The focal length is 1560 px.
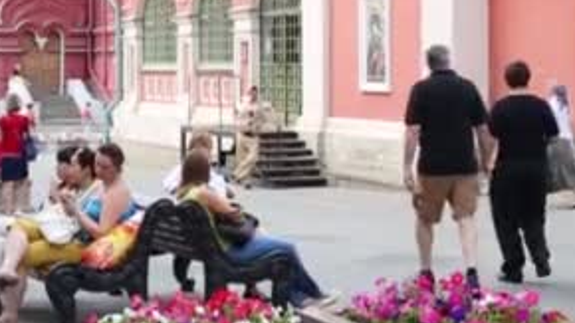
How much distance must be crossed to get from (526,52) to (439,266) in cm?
767

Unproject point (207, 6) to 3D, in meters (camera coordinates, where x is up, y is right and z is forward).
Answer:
(2.90, -1.50, 29.13)

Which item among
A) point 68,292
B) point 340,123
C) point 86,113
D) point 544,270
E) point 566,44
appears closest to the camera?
point 68,292

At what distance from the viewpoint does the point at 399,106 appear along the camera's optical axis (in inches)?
862

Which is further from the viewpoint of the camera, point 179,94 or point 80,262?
point 179,94

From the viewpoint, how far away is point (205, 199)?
982cm

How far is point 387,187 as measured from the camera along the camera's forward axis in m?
21.9

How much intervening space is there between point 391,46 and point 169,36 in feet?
32.7

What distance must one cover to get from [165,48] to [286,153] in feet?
27.3

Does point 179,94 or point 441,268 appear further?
point 179,94

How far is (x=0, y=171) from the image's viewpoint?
18351 millimetres

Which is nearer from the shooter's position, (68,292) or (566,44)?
(68,292)

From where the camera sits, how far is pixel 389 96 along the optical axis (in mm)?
22161

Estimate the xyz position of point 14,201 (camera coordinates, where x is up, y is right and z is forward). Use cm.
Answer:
(-48, -329, 1870)

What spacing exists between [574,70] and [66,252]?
10.9 m

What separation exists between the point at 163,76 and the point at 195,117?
2.28 m

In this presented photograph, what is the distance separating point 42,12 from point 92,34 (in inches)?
70.5

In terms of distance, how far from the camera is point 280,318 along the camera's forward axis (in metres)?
6.69

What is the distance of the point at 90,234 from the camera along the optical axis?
9963 millimetres

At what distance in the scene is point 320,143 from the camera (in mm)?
23952

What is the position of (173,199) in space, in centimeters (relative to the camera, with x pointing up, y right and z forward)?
(-25, -74, 1012)

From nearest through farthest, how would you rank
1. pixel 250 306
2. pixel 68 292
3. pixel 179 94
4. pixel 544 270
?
1. pixel 250 306
2. pixel 68 292
3. pixel 544 270
4. pixel 179 94

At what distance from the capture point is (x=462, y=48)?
817 inches
